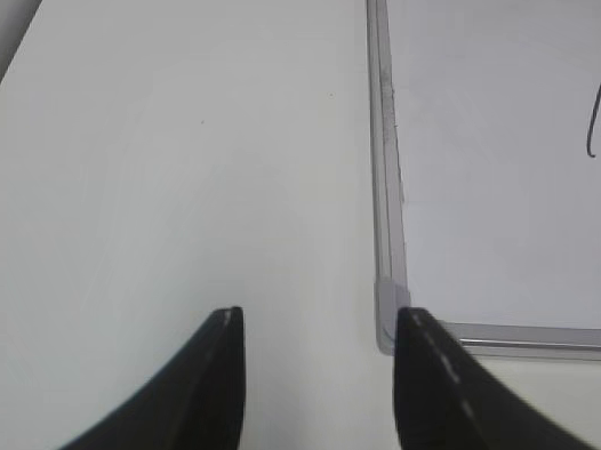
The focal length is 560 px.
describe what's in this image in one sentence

Two dark gripper fingers are over a plain white surface, with part of a grey-edged, pale flat panel on the right and a bit of something thin and dark at the right edge.

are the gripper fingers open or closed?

open

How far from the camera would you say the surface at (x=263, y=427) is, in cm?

Roughly 32.1 centimetres.

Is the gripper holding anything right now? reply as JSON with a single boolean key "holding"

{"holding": false}

